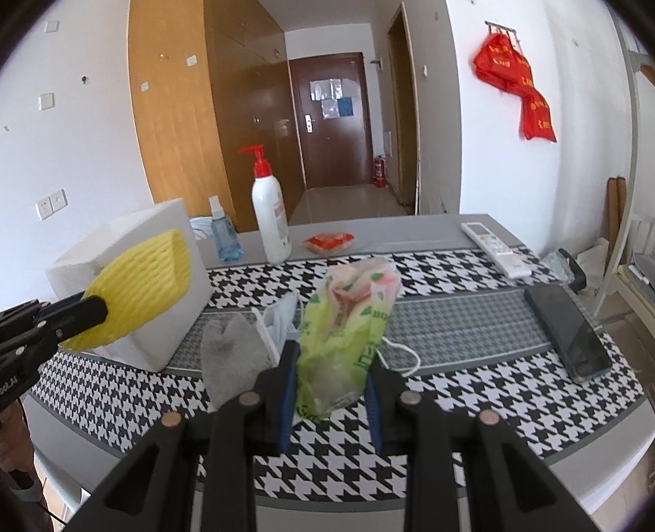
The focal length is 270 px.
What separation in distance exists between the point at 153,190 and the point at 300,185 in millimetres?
2301

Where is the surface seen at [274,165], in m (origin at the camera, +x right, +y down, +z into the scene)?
(-0.494, -0.942, 2.332)

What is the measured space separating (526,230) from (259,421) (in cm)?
177.4

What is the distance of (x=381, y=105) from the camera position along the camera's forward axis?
121.90 inches

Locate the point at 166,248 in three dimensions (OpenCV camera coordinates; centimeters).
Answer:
(-9.7, -1.2, 13.8)

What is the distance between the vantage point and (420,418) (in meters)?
0.065

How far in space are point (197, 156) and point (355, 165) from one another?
2775 millimetres

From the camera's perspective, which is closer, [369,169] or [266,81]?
[266,81]

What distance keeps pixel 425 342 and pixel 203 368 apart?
23.9 cm

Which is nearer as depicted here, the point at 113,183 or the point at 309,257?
the point at 309,257

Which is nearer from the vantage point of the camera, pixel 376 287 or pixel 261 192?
pixel 376 287

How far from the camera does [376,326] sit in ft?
0.348

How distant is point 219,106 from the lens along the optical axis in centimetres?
123.0

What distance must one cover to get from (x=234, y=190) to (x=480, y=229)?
54.95 inches

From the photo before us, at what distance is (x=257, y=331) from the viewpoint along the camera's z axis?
0.281 meters

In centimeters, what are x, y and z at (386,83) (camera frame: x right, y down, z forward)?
(68.0, -216.2, 252.6)

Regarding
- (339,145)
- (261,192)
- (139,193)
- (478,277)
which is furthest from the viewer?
(339,145)

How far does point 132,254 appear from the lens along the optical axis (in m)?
0.136

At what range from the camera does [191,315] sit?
330mm

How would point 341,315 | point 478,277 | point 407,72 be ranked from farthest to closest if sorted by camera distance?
1. point 407,72
2. point 478,277
3. point 341,315

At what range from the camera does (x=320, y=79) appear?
3052 millimetres

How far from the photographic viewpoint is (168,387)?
0.239 meters
